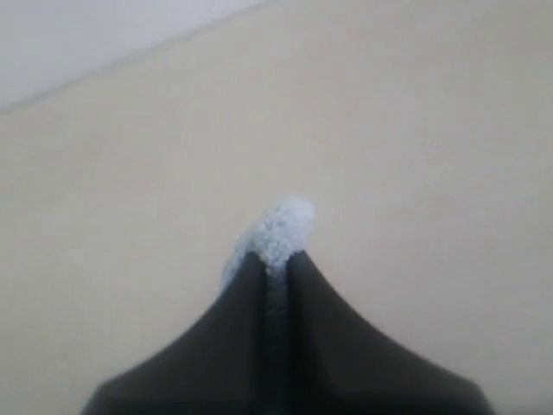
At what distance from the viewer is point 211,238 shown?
238 mm

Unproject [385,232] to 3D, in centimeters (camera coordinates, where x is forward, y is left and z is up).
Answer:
(20.3, -5.3, -2.1)

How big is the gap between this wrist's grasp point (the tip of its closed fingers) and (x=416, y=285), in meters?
0.091

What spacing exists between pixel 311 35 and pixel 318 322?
23.5 cm

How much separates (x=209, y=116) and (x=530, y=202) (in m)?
0.187

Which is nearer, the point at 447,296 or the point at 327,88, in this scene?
the point at 447,296

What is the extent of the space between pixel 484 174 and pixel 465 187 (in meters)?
0.010

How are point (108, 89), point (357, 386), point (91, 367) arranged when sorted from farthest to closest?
1. point (108, 89)
2. point (91, 367)
3. point (357, 386)

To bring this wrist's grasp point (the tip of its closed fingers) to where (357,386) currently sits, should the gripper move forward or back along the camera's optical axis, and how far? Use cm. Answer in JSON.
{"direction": "back", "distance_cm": 6.5}

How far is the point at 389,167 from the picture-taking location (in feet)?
0.712

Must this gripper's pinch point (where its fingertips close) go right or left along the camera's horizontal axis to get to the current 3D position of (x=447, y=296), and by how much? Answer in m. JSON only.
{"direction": "right", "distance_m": 0.071}

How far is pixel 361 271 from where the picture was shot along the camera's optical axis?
0.198 m

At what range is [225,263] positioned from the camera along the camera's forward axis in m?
0.227

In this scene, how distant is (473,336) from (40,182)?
0.956ft

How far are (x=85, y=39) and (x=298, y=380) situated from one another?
0.294 metres

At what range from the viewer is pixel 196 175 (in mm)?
262

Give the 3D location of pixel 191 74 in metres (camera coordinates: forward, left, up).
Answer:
(0.302, 0.059, 0.080)

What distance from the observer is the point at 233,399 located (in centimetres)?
5.1

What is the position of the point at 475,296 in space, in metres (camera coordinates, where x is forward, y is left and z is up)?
(0.177, -0.082, -0.045)

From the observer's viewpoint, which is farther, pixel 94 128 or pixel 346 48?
pixel 94 128

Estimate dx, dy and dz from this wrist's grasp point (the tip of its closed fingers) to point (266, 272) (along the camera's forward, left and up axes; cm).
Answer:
(-1.0, 0.4, 1.0)

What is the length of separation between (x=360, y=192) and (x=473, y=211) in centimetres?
5.2

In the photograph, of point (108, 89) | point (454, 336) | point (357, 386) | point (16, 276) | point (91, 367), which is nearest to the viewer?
point (357, 386)

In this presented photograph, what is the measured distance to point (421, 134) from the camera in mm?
218

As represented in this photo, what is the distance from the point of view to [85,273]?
0.258 metres

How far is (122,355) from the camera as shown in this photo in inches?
8.86
